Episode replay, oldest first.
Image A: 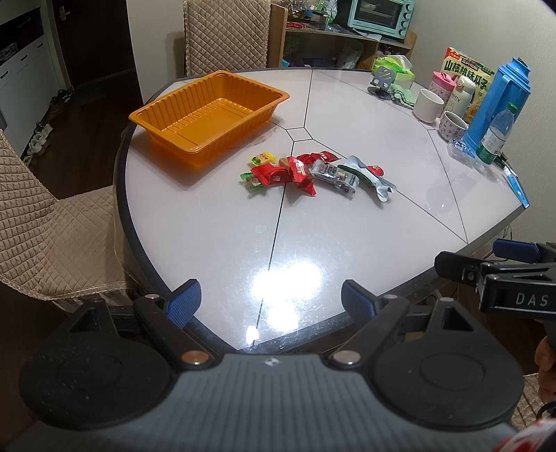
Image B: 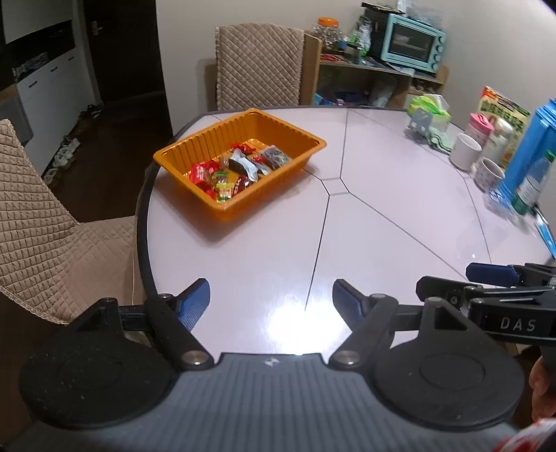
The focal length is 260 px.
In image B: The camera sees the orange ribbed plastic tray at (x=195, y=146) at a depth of 501 millimeters.
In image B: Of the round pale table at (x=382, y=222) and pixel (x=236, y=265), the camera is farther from the round pale table at (x=382, y=222).
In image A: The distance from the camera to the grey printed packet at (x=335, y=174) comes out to 440 millimeters.
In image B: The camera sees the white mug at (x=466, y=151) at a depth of 557 millimeters.
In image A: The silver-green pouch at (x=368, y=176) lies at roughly 448 millimeters from the camera.
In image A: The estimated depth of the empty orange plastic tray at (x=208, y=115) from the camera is 553 millimeters.
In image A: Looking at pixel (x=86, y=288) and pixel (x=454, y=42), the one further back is pixel (x=454, y=42).
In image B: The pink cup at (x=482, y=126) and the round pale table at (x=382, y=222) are 533 millimeters apart.
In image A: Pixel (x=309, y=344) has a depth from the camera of 301 millimeters.
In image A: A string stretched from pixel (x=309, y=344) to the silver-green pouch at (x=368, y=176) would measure 309 millimeters.
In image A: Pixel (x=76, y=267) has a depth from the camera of 631 millimeters.
